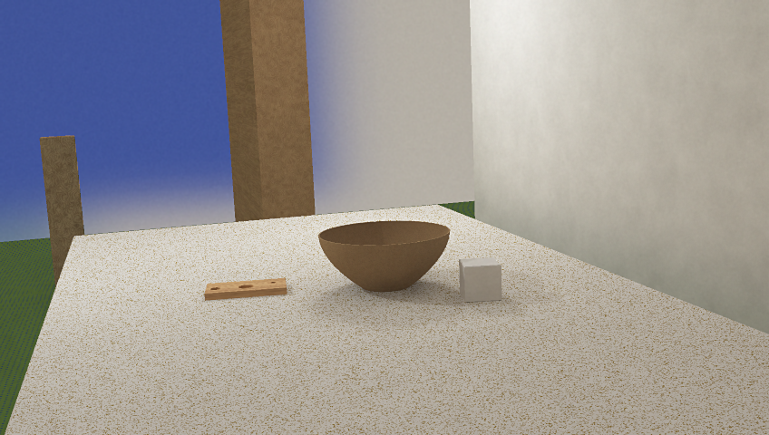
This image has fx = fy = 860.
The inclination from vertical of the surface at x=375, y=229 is 16°.
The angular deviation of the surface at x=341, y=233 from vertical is 15°.
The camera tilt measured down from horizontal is 10°.
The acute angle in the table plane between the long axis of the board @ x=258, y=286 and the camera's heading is 82°.
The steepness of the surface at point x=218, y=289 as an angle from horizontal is 2°.
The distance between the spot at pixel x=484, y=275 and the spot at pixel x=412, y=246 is 3.4 inches.
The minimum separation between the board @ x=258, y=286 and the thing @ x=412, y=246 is 2.3 inches.
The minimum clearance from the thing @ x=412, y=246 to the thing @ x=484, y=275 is 1.0 inches.
